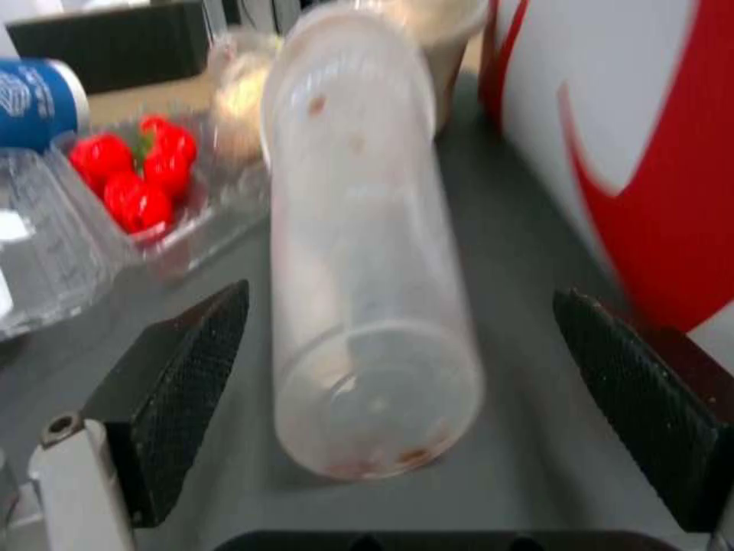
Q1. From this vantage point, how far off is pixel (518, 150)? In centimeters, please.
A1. 26.3 centimeters

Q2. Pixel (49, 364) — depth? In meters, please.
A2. 0.175 meters

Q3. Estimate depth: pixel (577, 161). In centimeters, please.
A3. 17.1 centimeters

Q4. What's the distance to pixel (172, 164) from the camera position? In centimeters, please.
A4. 25.3 centimeters

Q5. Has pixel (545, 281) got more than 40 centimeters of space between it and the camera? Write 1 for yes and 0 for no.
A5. 0

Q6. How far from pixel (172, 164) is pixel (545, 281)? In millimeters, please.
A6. 239 millimeters

